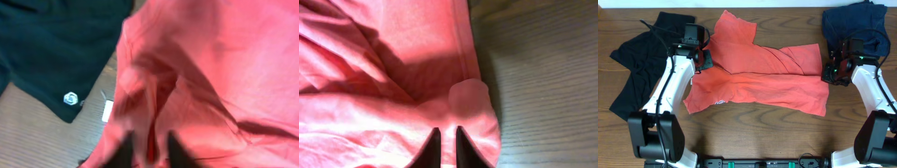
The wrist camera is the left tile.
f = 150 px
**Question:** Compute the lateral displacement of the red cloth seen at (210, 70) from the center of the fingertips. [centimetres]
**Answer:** About 8.0 cm to the right, I think.

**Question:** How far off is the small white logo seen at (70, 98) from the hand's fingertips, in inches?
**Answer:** Estimated at 6.4 in.

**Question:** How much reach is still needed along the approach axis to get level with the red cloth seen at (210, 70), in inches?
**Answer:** 4.7 in in the pointing direction.

